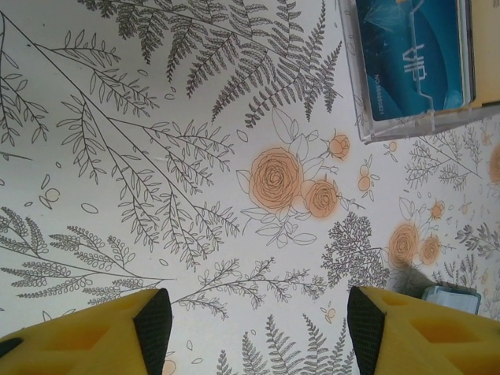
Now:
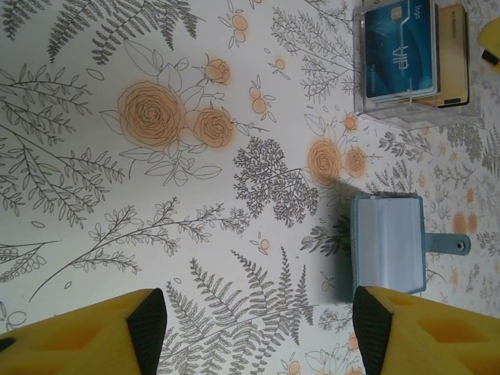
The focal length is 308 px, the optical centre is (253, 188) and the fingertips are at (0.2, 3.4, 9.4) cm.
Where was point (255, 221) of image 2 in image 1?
[330, 291]
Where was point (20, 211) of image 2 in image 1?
[154, 248]
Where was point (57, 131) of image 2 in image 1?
[199, 183]
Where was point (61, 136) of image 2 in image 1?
[201, 188]
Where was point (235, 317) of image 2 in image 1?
[288, 374]
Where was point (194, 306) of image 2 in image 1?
[260, 357]
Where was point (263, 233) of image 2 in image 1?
[333, 303]
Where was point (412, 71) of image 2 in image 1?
out of view
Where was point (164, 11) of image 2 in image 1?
[311, 84]
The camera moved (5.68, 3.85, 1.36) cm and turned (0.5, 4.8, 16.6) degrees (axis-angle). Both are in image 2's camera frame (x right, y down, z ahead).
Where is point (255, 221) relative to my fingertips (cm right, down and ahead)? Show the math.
In image 1: (330, 291)
Lens distortion: small
Corrected for the turn = (330, 291) rotated by (-0.5, -4.8, -16.6) degrees = (330, 270)
Disparity in x = 330 - 255 = 75 px
Pixels from centre = 330 - 253 = 77 px
Depth = (focal length * move right - pixels from centre * move ahead) / disparity = (308 * 5.68 - 77 * 1.36) / 75 = (1749.44 - 104.72) / 75 = 1644.72 / 75 = 21.9 cm
Right of the camera = (x - centre x) * depth / focal length = (255 - 253) * 21.9 / 308 = 0.1 cm
Down from the camera = (y - centre y) * depth / focal length = (221 - 188) * 21.9 / 308 = 2.3 cm
Offset = (right, down, depth) - fingertips = (0.1, 2.3, 21.9) - (0.2, 3.4, 9.4) = (-0.1, -1.1, 12.5) cm
Would closing now pinch that exact spot? no
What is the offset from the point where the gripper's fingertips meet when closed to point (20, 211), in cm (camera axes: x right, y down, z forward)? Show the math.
In image 1: (154, 248)
Lens distortion: small
Corrected for the turn = (154, 248) rotated by (-0.5, -4.8, -16.6) degrees = (147, 283)
Disparity in x = 147 - 20 = 127 px
Pixels from centre = 147 - 253 = -106 px
Depth = (focal length * move right - pixels from centre * move ahead) / disparity = (308 * 5.68 - (-106) * 1.36) / 127 = (1749.44 - (-144.16)) / 127 = 1893.6 / 127 = 14.9 cm
Right of the camera = (x - centre x) * depth / focal length = (20 - 253) * 14.9 / 308 = -11.3 cm
Down from the camera = (y - centre y) * depth / focal length = (211 - 188) * 14.9 / 308 = 1.1 cm
Offset = (right, down, depth) - fingertips = (-11.3, 1.1, 14.9) - (0.2, 3.4, 9.4) = (-11.5, -2.3, 5.5) cm
Would closing now pinch that exact spot? no
